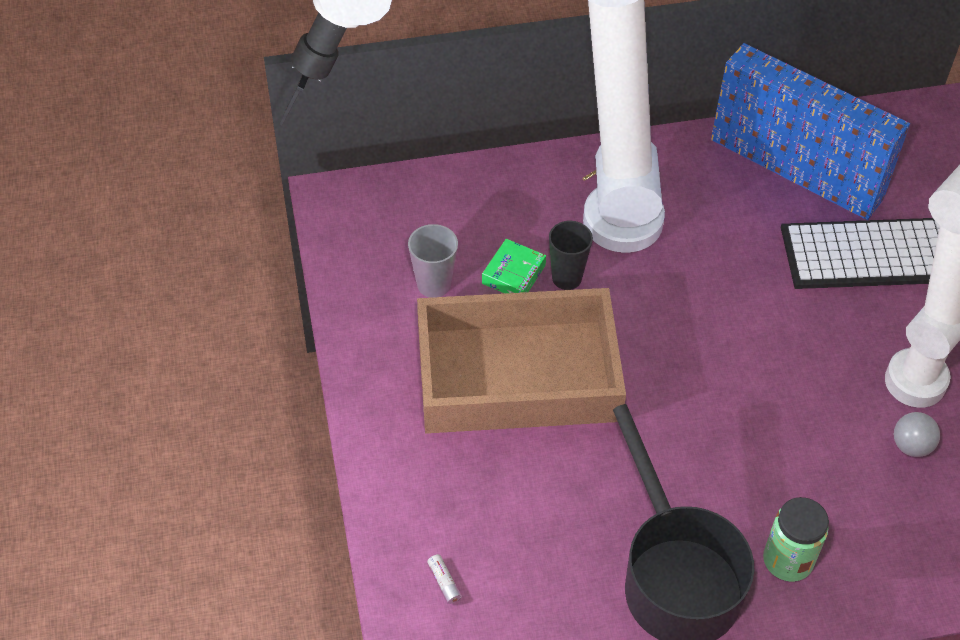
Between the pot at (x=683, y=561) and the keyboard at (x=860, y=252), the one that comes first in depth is the pot.
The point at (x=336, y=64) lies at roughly 2.52 m from the camera.
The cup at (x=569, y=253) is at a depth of 2.32 m.
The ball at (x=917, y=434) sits 2.18 m from the camera.
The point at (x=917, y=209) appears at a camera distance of 2.52 m.
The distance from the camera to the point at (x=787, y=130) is 2.48 m.
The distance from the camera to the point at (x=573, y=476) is 2.21 m.
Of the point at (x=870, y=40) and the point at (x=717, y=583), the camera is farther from the point at (x=870, y=40).
